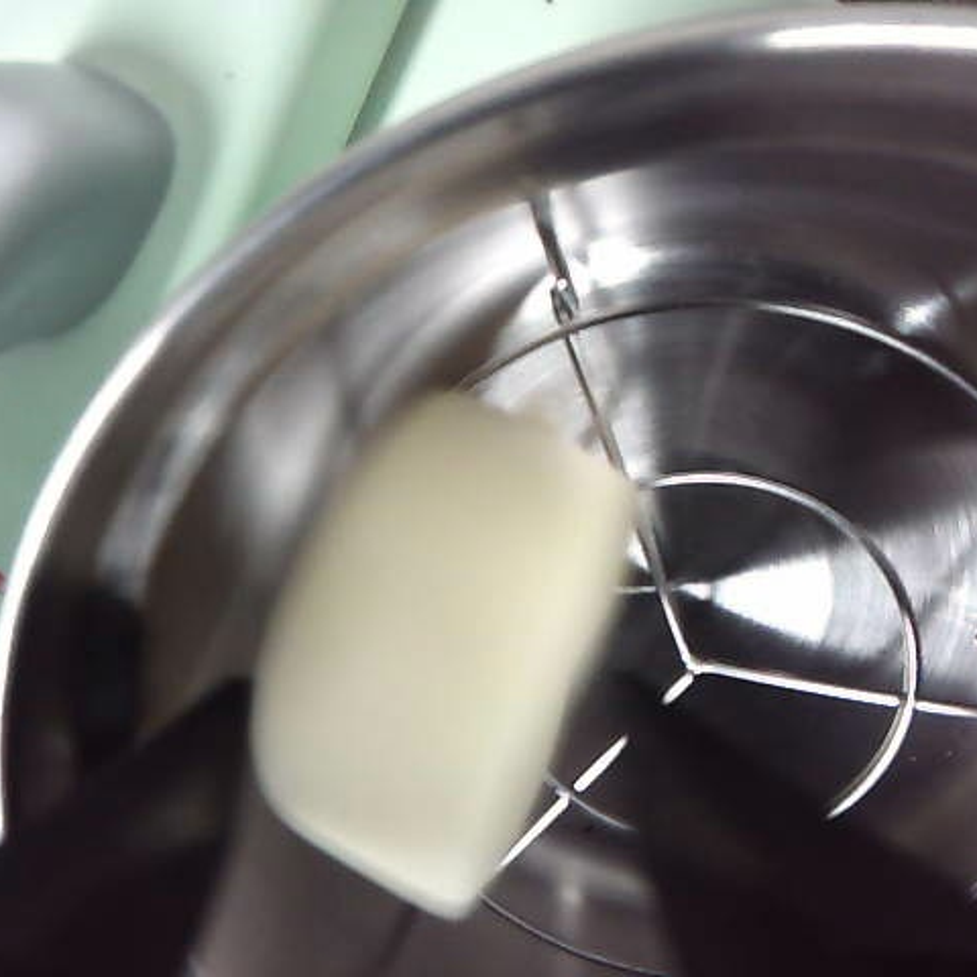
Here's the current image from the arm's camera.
Prompt: How far should the fingers shift up or down, in the wrist frame, to be in line with the smooth bun @ <444, 640>?
Response: 1.9 centimeters up

Prompt: How far left or right of the fingertips is the smooth bun @ <444, 640>?
Response: 0.1 centimeters to the right

Prompt: What's the camera's distance to the smooth bun @ <444, 640>?
Response: 10.2 centimeters

